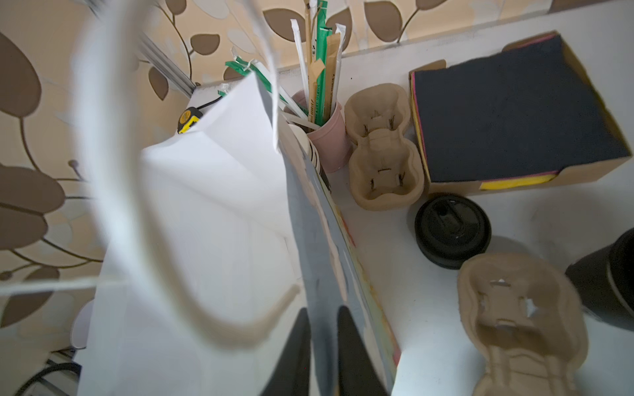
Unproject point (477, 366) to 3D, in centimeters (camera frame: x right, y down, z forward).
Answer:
(18.7, 18.9, 26.2)

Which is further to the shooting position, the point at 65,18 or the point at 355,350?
the point at 65,18

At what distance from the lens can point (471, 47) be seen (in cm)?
43.4

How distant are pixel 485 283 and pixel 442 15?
492 mm

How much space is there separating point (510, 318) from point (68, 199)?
851 millimetres

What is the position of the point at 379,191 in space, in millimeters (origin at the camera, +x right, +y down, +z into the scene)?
(97, -5, 359)

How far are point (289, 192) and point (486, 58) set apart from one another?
1.389 ft

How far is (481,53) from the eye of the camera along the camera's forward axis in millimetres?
421

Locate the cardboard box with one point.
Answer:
(453, 188)

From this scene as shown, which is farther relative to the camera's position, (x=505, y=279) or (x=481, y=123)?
(x=481, y=123)

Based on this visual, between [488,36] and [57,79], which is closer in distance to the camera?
[488,36]

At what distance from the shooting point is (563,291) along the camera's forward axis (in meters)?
0.231

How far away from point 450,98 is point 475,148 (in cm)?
9.1

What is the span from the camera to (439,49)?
0.459m

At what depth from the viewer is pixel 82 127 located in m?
0.521

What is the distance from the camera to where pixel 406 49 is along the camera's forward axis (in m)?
0.489

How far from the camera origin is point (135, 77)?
2.019 feet

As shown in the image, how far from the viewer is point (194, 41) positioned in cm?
60.7
